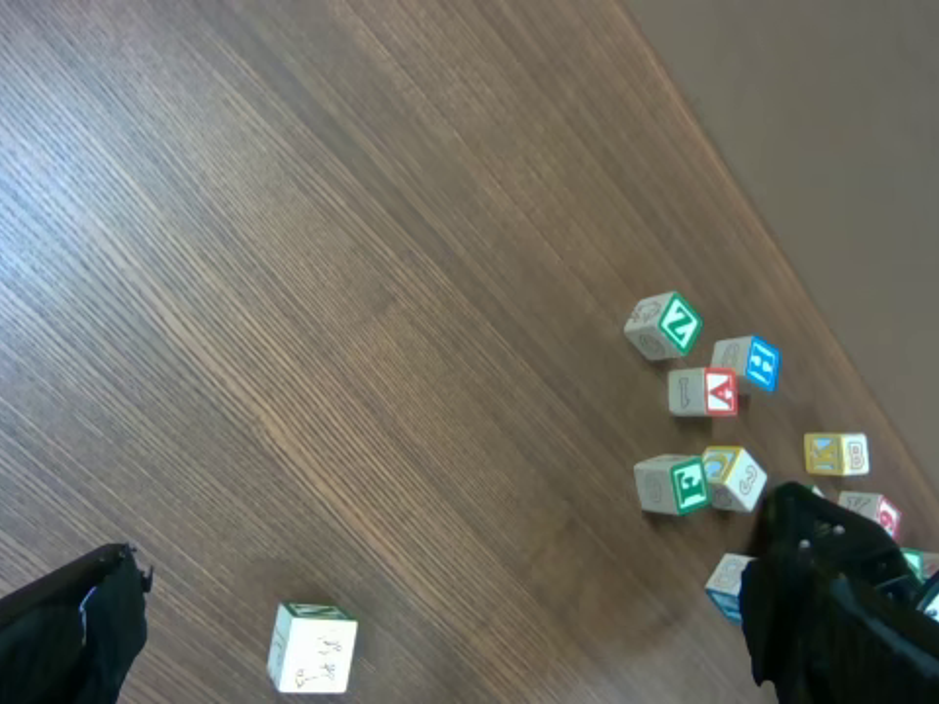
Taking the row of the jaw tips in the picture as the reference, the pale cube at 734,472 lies above it.
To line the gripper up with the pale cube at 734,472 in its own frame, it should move 17.4 cm to the right and 16.6 cm down.
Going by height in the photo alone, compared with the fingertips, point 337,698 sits lower.
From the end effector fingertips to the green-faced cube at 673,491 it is 30.7 cm.
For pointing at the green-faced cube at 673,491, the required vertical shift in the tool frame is down.
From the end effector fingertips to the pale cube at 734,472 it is 34.7 cm.
